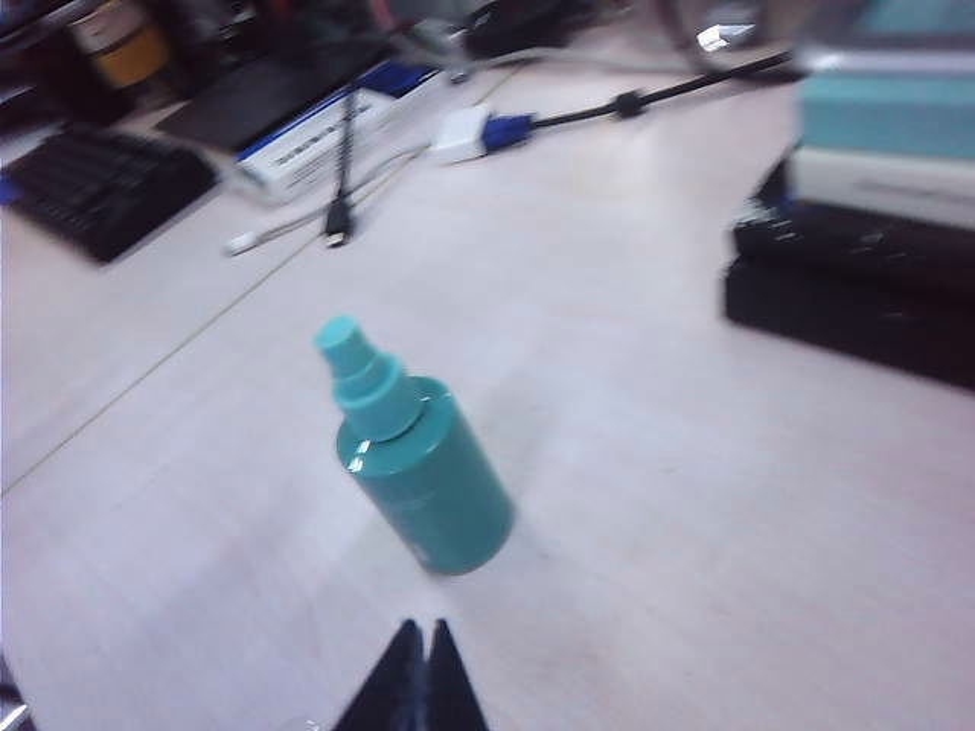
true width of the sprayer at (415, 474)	1.7 inches
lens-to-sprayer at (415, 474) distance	9.4 inches
